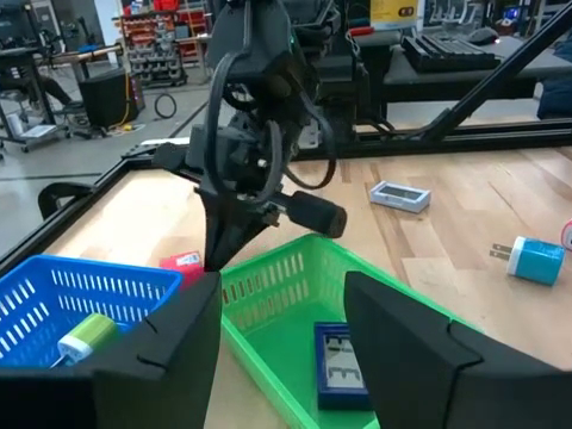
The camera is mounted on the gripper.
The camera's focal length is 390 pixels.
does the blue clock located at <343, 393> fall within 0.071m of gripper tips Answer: No
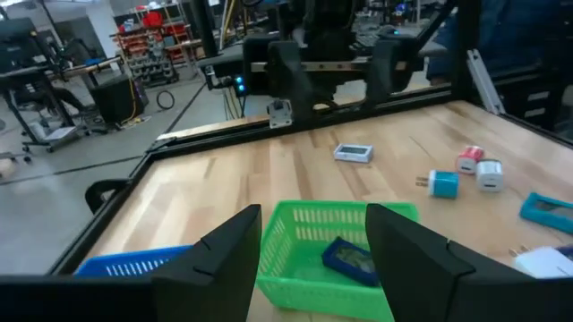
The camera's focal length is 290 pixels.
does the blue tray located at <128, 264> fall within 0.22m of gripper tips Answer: No
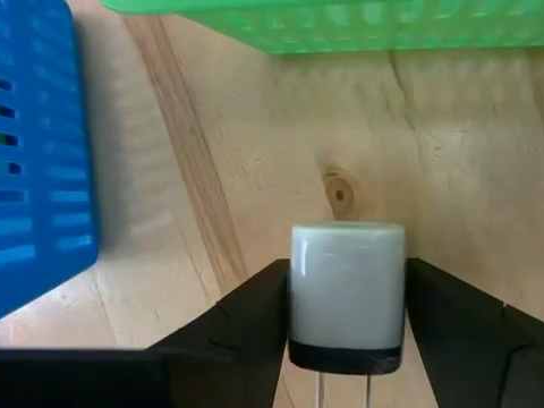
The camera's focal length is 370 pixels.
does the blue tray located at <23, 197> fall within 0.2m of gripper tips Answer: Yes
